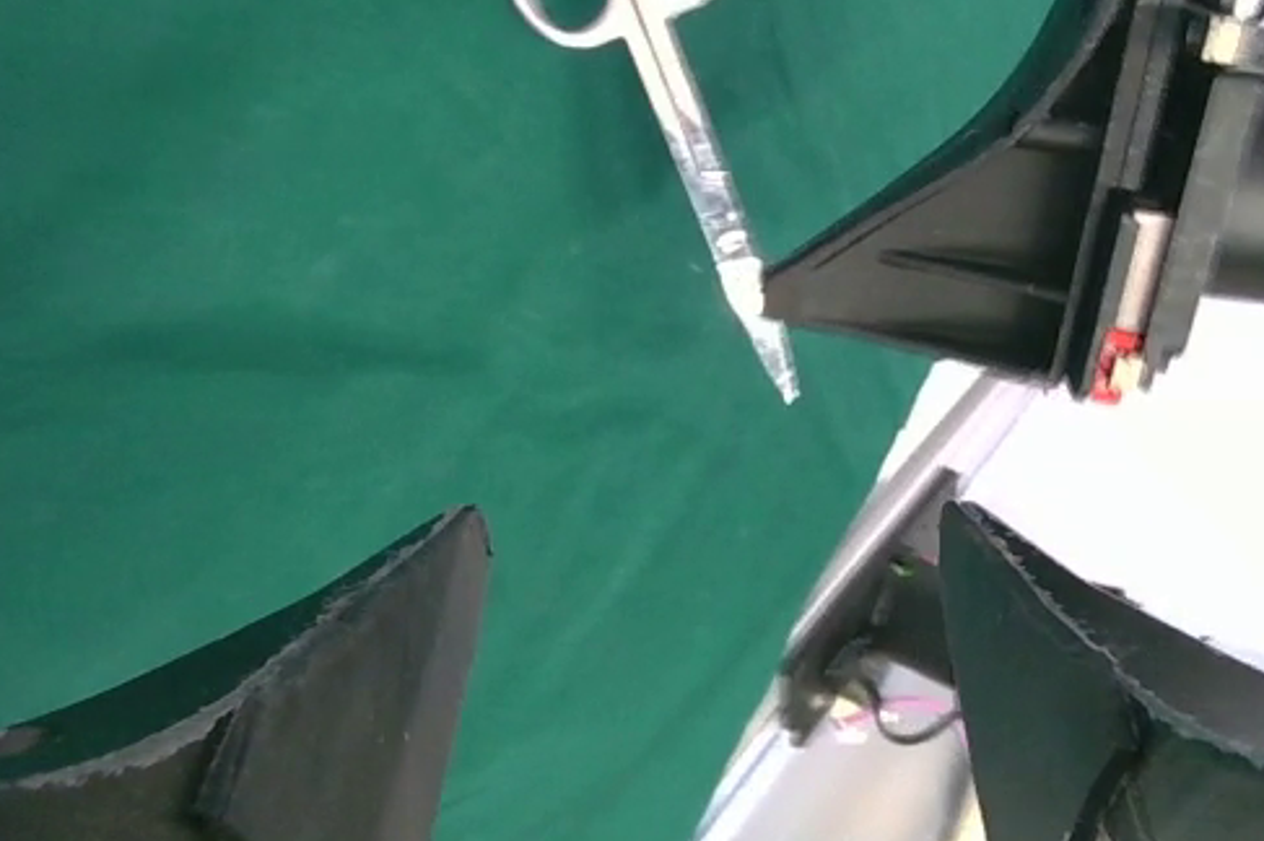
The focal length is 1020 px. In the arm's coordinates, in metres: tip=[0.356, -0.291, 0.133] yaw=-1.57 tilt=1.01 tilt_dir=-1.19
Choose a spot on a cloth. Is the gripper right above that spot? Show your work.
Cloth: pixel (312, 258)
Going straight down, the gripper lands at: (254, 305)
Offset right in the image ≈ 0.015 m
Offset up in the image ≈ 0.004 m
Image right, in the arm's axes = (cos(yaw), sin(yaw)) = (cos(-1.57), sin(-1.57)) = (0.001, -1.000)
Image up, in the arm's axes = (-sin(yaw), cos(yaw)) = (1.000, 0.001)
Move = offset right × image right + offset up × image up = 0.015 × (0.001, -1.000) + 0.004 × (1.000, 0.001) = (0.004, -0.015) m
New position = tip + move = (0.356, -0.291) + (0.004, -0.015) = (0.360, -0.306) m
Distance to move = √(0.004² + (-0.015)²) = 0.016 m
Lined up (within 0.02 m)? 0.016 < 0.02, so yes
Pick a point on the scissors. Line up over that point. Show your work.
Scissors: pixel (639, 11)
Going straight down, the gripper lands at: (254, 305)
Offset right in the image ≈ 0.109 m
Offset up in the image ≈ 0.040 m
Image right, in the arm's axes = (cos(yaw), sin(yaw)) = (cos(-1.57), sin(-1.57)) = (0.001, -1.000)
Image up, in the arm's axes = (-sin(yaw), cos(yaw)) = (1.000, 0.001)
Move = offset right × image right + offset up × image up = 0.109 × (0.001, -1.000) + 0.040 × (1.000, 0.001) = (0.040, -0.109) m
New position = tip + move = (0.356, -0.291) + (0.040, -0.109) = (0.396, -0.400) m
Distance to move = √(0.040² + (-0.109)²) = 0.116 m
Lined up before moving (within 0.02 m)? 0.116 ≥ 0.02, so no
